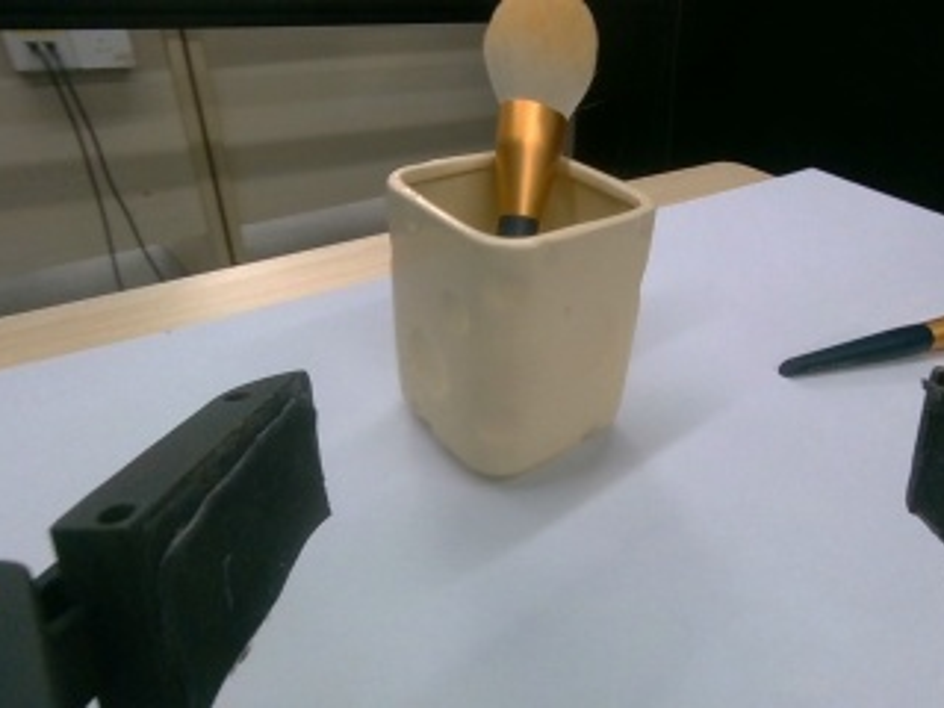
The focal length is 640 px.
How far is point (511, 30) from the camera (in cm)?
24.6
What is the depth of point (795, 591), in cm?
23.0
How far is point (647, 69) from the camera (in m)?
1.392
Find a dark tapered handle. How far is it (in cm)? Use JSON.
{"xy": [907, 340], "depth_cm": 35.9}
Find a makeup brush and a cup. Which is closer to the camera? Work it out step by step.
Makeup brush: at (541, 30), depth ≈ 24.5 cm
Cup: at (514, 308), depth ≈ 21.1 cm
Comparison: 21.1 < 24.5
Closer: cup
